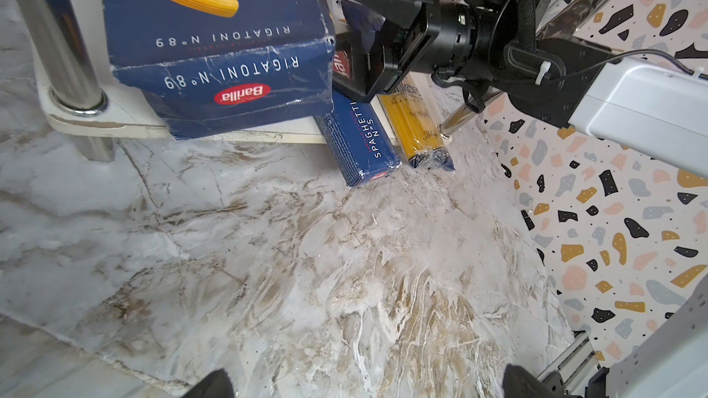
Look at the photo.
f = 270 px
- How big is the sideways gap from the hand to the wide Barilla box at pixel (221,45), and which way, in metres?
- 0.09 m to the left
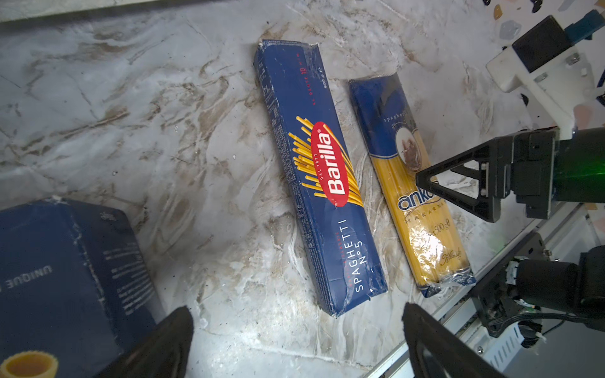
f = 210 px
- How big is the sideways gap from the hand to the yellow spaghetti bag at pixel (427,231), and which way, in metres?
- 0.16 m to the right
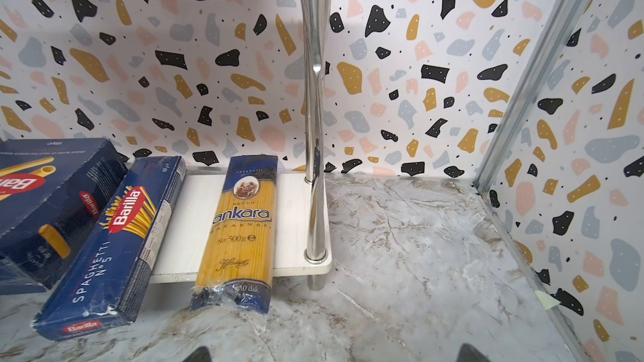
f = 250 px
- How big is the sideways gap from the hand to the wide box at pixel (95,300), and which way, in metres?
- 0.22 m to the left
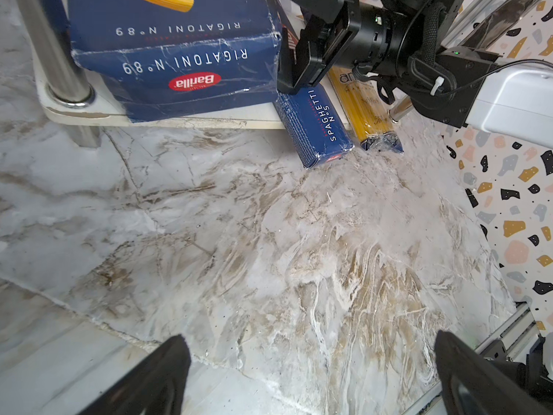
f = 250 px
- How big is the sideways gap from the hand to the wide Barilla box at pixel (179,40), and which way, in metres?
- 0.09 m to the left
